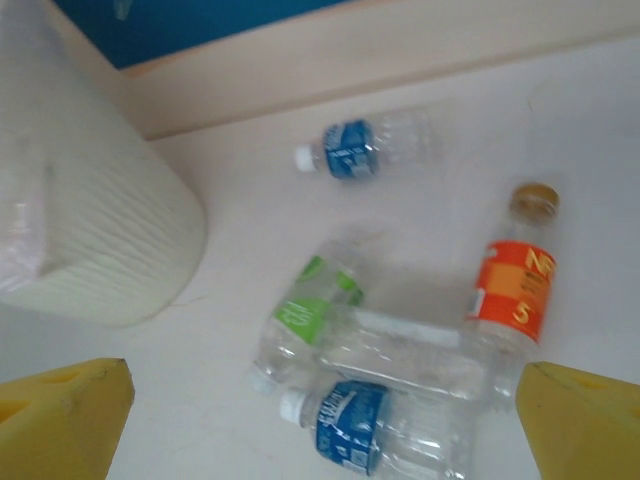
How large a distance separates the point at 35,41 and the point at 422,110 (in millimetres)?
400

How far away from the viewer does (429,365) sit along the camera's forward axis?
0.286 metres

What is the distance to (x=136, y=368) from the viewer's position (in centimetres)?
46.6

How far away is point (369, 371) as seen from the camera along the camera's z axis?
0.297 m

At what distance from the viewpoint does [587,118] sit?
0.419 m

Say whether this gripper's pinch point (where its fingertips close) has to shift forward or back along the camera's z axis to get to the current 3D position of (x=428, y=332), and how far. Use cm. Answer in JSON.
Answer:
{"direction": "forward", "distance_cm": 20.3}

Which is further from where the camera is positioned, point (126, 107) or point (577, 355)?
point (126, 107)

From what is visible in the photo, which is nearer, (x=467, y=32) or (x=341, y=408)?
(x=341, y=408)

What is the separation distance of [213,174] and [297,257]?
203 millimetres

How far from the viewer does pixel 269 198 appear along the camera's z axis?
0.514 metres

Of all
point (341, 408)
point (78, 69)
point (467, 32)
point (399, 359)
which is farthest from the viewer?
point (467, 32)

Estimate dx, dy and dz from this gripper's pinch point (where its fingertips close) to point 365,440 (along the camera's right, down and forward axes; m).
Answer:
(0.035, 0.120, 0.205)

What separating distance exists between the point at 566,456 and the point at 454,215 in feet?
1.193

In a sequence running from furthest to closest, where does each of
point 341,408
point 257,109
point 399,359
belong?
point 257,109 > point 341,408 > point 399,359

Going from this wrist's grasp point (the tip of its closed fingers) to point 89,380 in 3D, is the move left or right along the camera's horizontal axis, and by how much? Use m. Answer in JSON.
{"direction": "left", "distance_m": 0.048}

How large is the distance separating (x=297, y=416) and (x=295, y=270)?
0.165 metres

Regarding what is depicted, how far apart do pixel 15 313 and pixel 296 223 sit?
45.2cm

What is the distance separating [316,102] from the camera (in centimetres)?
56.3

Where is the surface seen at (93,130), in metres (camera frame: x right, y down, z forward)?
(-0.194, -0.095, 0.337)

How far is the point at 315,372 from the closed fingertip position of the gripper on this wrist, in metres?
0.317

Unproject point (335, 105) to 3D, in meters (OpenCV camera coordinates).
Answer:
(0.024, -0.188, 0.549)

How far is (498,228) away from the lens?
398 millimetres

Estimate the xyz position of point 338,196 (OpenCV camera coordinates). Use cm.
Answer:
(2.5, -5.3, 48.0)

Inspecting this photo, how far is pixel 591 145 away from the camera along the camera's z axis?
15.93 inches

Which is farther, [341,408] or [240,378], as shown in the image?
[240,378]

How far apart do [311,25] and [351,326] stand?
0.358 meters

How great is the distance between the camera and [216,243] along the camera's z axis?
50.9 centimetres
